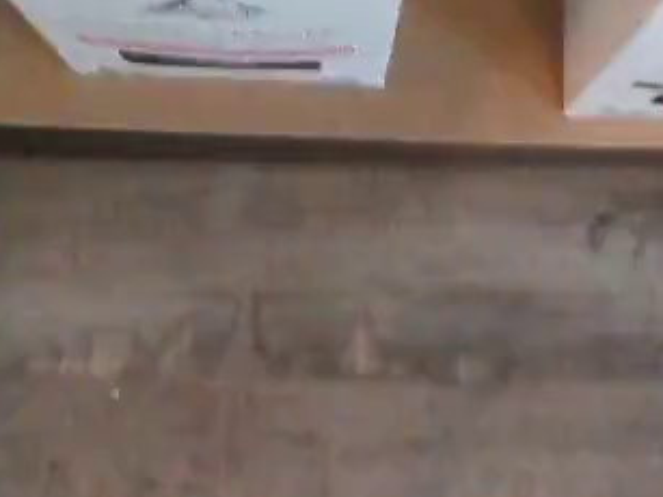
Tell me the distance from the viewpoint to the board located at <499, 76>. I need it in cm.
50.7 centimetres

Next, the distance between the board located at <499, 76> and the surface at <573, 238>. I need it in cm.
9.9 centimetres

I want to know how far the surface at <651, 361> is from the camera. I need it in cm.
56.5 centimetres

